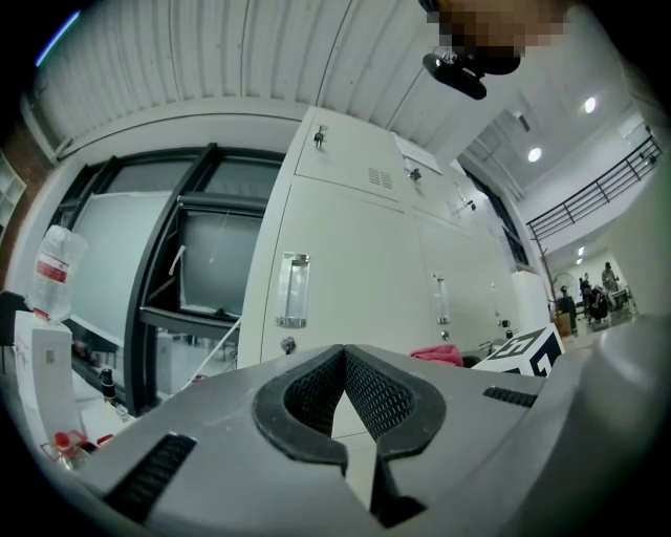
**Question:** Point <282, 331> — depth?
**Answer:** about 7.6 inches

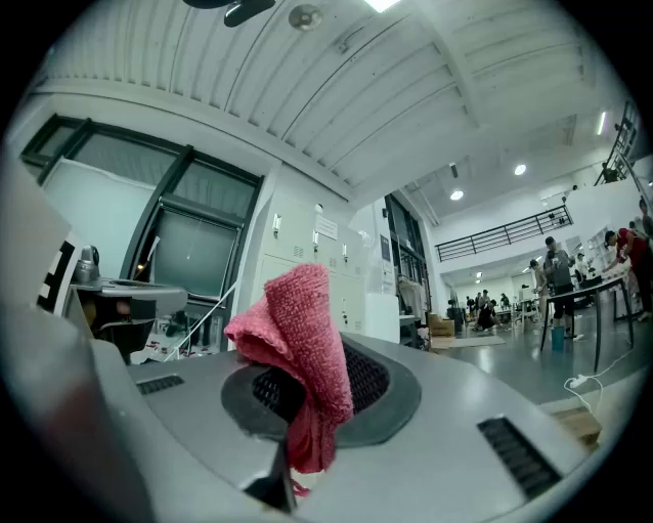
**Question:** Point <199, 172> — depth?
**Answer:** about 51.5 inches

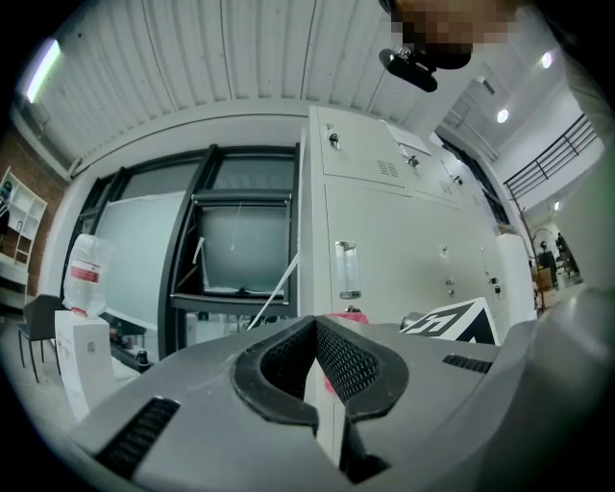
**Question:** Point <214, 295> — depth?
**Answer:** about 43.2 inches

